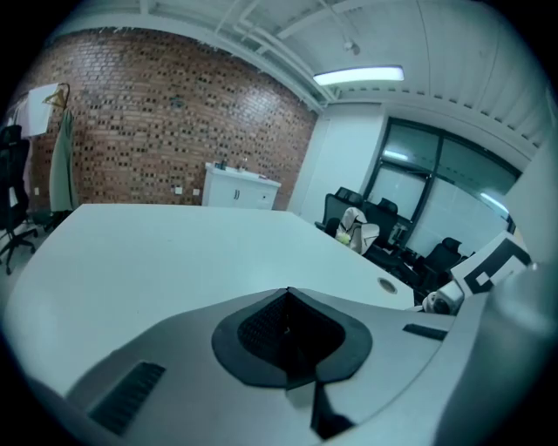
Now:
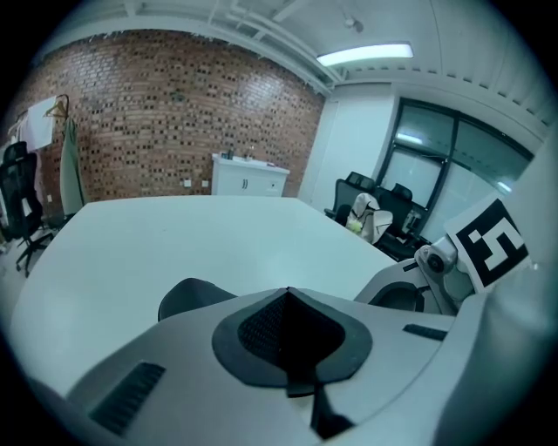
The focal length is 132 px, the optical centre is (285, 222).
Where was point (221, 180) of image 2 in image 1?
[213, 190]
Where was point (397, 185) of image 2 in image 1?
[383, 199]
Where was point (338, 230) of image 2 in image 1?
[330, 242]
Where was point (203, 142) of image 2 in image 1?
[197, 150]
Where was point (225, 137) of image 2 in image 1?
[219, 147]
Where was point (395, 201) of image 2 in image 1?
[381, 214]
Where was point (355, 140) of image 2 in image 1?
[344, 157]
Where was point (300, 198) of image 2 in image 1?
[290, 210]
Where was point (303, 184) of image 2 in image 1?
[293, 197]
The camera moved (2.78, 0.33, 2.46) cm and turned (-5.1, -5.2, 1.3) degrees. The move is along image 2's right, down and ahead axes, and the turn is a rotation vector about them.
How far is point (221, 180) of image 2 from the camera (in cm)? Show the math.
Same point in image 1: (213, 190)
Lens distortion: too large to triangulate
Depth ≈ 140.1 cm
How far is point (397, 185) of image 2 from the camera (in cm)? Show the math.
Same point in image 1: (383, 199)
Lens distortion: too large to triangulate
Depth ≈ 142.2 cm
